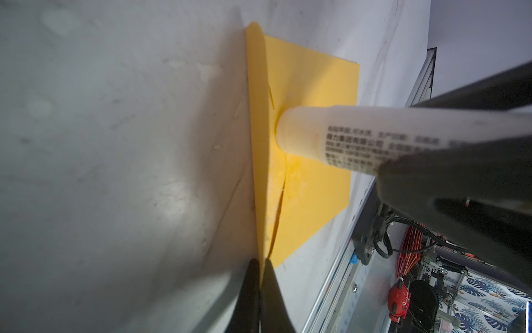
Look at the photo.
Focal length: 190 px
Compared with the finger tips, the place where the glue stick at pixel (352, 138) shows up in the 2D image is higher.
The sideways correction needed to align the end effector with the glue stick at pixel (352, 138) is 1.3in right.
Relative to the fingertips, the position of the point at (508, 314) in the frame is lower.
